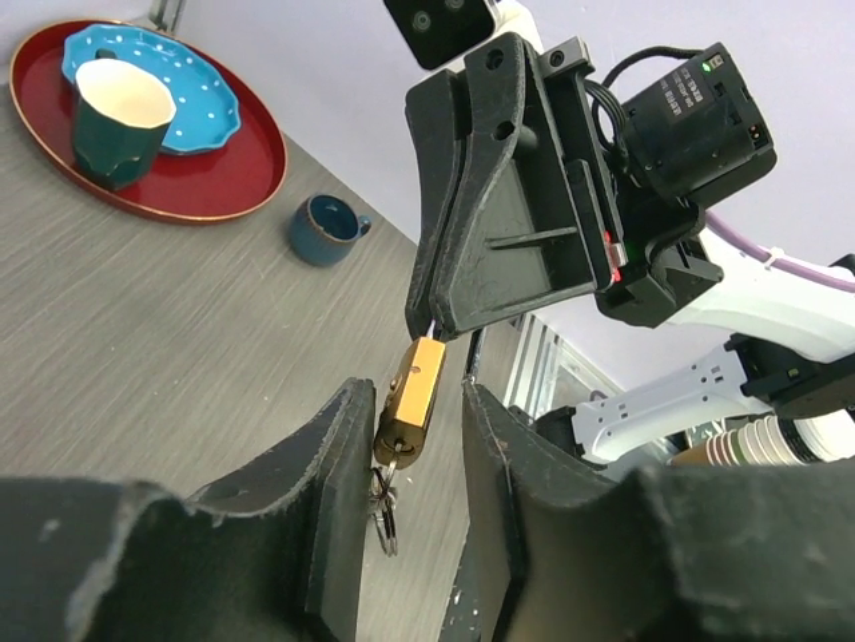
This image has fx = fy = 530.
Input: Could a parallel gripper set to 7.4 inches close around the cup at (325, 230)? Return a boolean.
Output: True
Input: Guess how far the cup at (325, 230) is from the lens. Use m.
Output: ~0.700 metres.
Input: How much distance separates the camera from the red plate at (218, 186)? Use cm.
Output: ~65.4 centimetres.
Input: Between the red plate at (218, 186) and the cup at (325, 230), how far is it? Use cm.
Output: ~14.2 centimetres.
